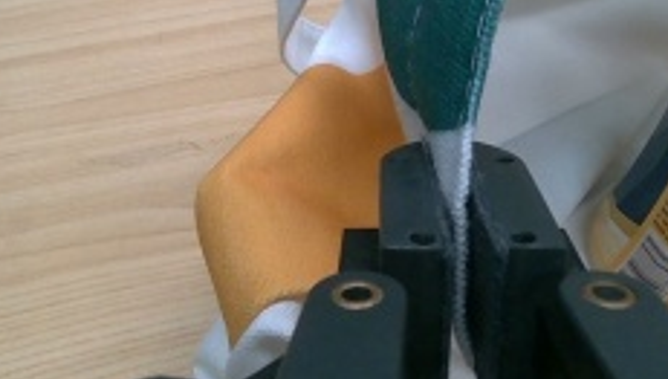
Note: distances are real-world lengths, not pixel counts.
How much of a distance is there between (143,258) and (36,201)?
53mm

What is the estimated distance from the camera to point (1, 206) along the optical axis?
0.822 feet

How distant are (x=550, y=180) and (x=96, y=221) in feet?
0.559

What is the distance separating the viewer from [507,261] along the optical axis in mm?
78

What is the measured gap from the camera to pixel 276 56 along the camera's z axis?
0.294 metres

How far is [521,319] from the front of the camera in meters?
0.080

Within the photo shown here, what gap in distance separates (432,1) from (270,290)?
0.238 ft

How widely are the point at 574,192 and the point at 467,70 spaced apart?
15.2cm

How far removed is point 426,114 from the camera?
0.101 metres

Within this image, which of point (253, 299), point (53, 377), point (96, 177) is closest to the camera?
point (253, 299)

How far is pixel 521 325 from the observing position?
0.080m

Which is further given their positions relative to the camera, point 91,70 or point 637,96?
point 91,70

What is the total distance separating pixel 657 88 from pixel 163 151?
20.0cm

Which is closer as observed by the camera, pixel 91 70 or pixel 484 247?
pixel 484 247

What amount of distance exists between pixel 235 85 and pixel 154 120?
3.8 centimetres

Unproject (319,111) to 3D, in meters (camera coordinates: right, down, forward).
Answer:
(-0.004, -0.021, 0.171)

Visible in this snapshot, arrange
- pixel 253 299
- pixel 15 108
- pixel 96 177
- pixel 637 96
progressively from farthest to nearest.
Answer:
pixel 15 108 > pixel 96 177 > pixel 637 96 > pixel 253 299

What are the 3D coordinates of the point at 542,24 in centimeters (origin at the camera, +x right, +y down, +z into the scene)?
(7.8, -6.2, 22.7)

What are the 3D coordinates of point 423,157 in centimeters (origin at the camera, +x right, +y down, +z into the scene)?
(1.6, -0.6, 11.0)

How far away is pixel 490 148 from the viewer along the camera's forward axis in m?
0.111

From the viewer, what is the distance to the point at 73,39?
1.007 ft

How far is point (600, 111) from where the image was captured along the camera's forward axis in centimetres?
23.7

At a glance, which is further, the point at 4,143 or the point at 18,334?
the point at 4,143
